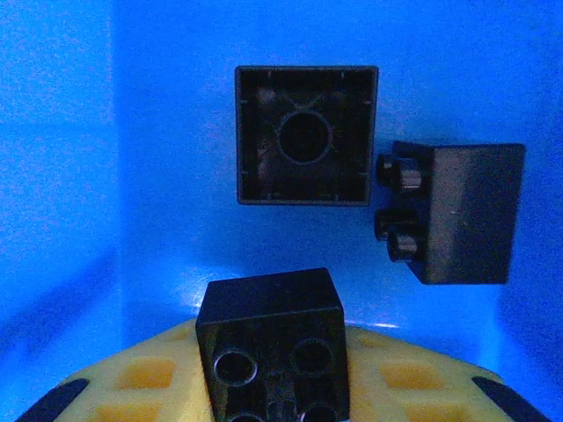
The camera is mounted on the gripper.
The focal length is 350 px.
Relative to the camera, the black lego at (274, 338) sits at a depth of 0.073 m.
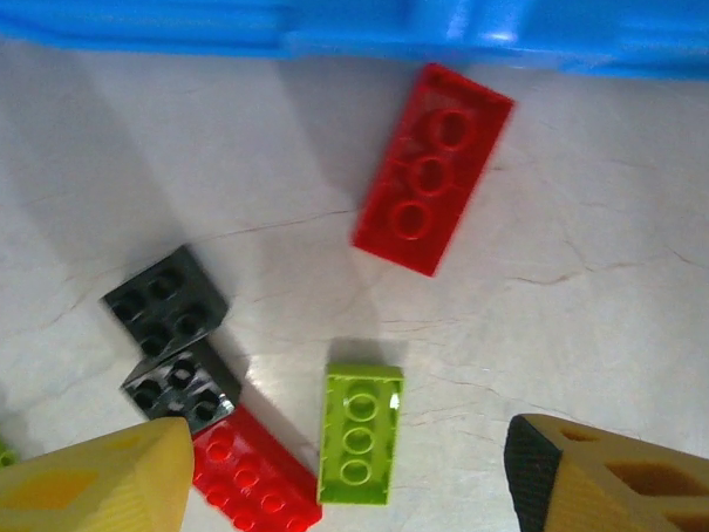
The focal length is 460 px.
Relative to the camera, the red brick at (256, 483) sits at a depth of 0.185 m.
